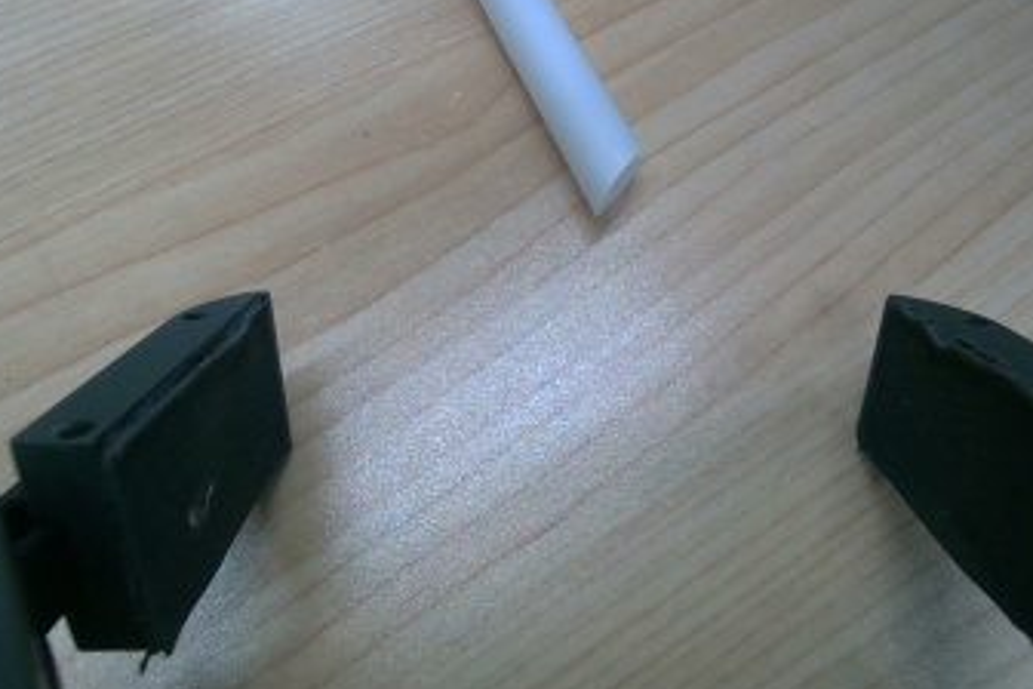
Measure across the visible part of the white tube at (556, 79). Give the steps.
Actual size ~ 1.2 cm
Edge pixels: (530, 94), (590, 61)
Apparent size = sqrt((590 - 530)**2 + (94 - 61)**2) = 68 px
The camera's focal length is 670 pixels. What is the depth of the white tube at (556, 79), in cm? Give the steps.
Distance = focal length * actual size / apparent size = 670 * 1.2 / 68 = 11.8 cm
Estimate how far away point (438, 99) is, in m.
0.13
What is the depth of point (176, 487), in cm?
6.6
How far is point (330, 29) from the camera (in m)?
0.13
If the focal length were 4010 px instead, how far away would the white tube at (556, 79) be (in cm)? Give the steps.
Distance = focal length * actual size / apparent size = 4010 * 1.2 / 68 = 70.8 cm
